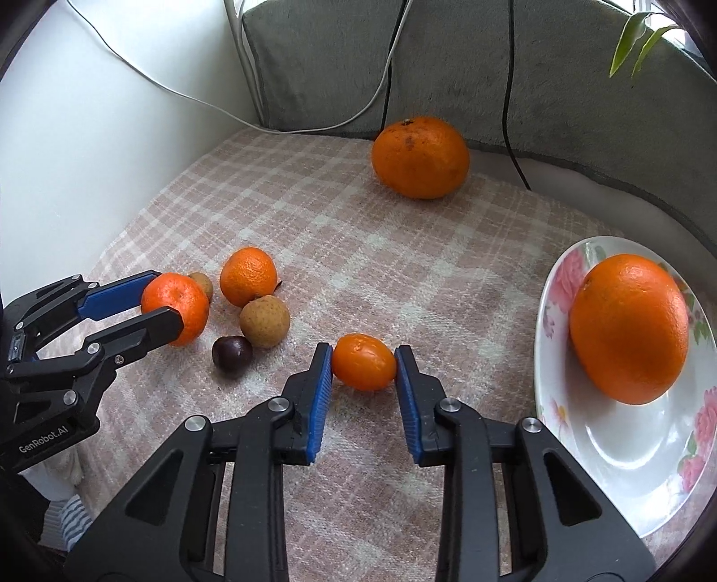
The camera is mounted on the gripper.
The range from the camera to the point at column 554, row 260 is 15.5 centimeters.
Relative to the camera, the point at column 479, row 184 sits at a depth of 21.2 centimeters.
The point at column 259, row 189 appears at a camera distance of 24.3 centimeters.
